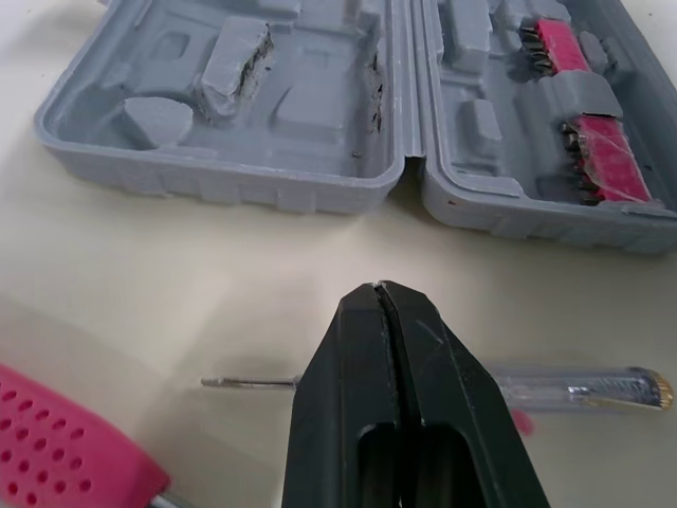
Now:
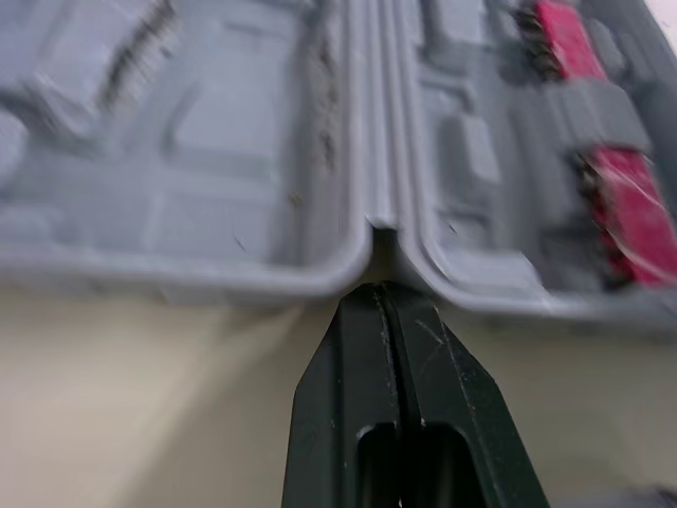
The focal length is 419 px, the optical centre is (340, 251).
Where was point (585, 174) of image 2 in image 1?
[570, 136]
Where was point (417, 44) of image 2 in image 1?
[441, 54]
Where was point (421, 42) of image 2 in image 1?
[442, 51]
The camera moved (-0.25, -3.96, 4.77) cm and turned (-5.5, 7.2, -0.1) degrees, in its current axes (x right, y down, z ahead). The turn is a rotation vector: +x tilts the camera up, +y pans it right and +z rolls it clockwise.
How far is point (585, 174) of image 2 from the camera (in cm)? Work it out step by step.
Same point in image 1: (570, 136)
Lens distortion: small
With the camera's turn undone = (570, 136) rotated by (5.5, -7.2, 0.1) degrees = (512, 100)
Disparity in y = 100 - 174 = -74 px
Pixels from centre = 100 - 251 = -151 px
Depth = (focal length × move down - pixels from centre × move ahead) / disparity = (419 × (-3.96) - (-151) × 4.77) / (-74) = (-1659.24 - (-720.27)) / (-74) = -938.97 / (-74) = 12.7 cm
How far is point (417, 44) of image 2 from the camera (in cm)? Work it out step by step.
Same point in image 1: (441, 54)
Lens distortion: small
With the camera's turn undone = (441, 54) rotated by (5.5, -7.2, 0.1) degrees = (391, 8)
Disparity in y = 8 - 44 = -36 px
Pixels from centre = 8 - 251 = -243 px
Depth = (focal length × move down - pixels from centre × move ahead) / disparity = (419 × (-3.96) - (-243) × 4.77) / (-36) = (-1659.24 - (-1159.11)) / (-36) = -500.13 / (-36) = 13.9 cm
